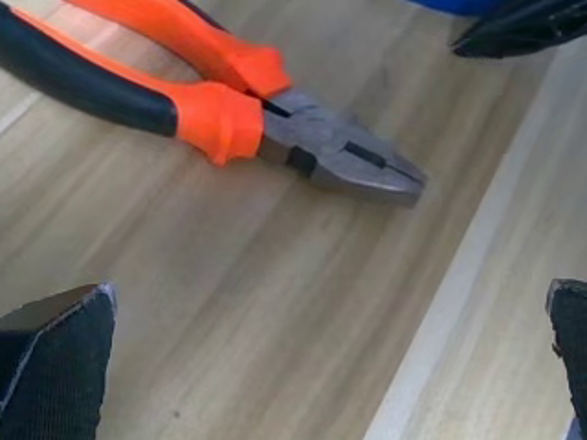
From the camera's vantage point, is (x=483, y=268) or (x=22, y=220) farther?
(x=483, y=268)

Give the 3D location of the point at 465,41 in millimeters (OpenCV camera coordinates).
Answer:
(67, -70, 289)

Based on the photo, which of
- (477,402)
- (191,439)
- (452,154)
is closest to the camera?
(191,439)

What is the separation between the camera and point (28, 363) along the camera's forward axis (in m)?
0.07

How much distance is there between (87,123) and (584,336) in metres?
0.17

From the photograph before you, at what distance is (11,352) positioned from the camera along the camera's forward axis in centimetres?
7.3

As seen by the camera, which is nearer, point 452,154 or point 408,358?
point 408,358

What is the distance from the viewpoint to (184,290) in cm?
20.8

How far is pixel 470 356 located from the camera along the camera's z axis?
0.23m

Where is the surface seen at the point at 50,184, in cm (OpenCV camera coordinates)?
(-7.2, -1.1, 21.2)

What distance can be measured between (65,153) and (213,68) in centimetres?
5.5

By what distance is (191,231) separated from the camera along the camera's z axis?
218mm

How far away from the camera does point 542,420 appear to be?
22.2cm

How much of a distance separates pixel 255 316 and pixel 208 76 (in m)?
0.08

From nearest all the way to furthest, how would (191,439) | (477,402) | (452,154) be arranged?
(191,439) → (477,402) → (452,154)

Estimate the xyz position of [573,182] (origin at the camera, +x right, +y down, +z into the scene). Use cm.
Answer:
(10.6, -1.4, 27.8)

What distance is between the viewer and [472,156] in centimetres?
26.9

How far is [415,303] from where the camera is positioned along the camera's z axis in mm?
230

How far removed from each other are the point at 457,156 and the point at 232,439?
0.441ft

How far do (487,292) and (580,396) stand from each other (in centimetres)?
14.5

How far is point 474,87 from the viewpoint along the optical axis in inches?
11.35

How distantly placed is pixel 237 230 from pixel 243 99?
0.132ft

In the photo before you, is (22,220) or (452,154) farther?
(452,154)
